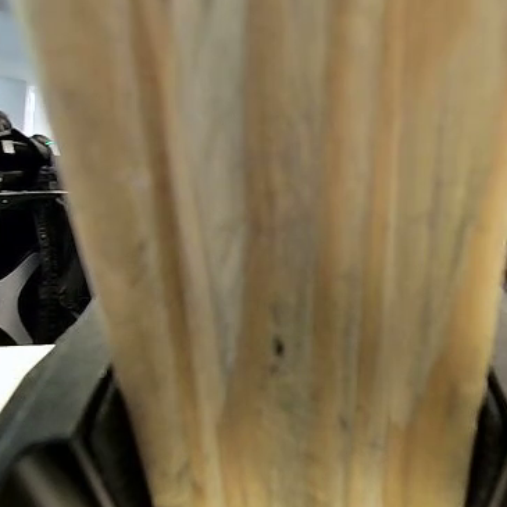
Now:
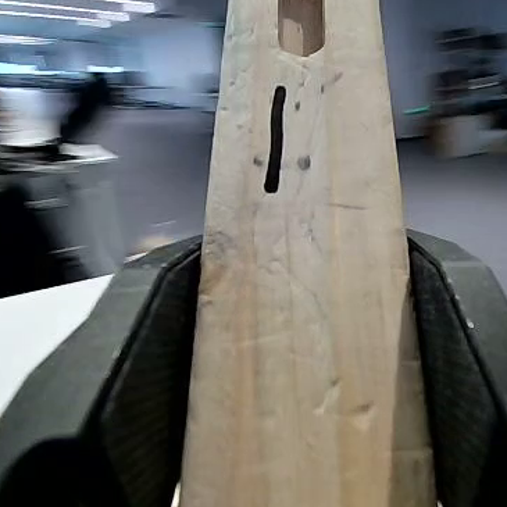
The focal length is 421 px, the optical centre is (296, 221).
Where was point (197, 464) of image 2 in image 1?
moved
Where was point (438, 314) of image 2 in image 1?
on the gripper
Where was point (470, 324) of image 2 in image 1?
on the gripper
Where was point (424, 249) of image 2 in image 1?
on the gripper
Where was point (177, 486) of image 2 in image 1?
on the gripper
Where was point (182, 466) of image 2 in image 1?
on the gripper
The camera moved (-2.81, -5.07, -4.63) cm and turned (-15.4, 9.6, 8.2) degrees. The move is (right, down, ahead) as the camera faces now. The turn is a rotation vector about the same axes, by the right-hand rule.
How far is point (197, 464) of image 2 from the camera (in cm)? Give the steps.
In image 1: it moved, so can't triangulate
Depth ≈ 6.9 cm
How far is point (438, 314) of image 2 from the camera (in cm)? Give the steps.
In image 1: it moves with the camera, so can't triangulate
Depth ≈ 6.9 cm
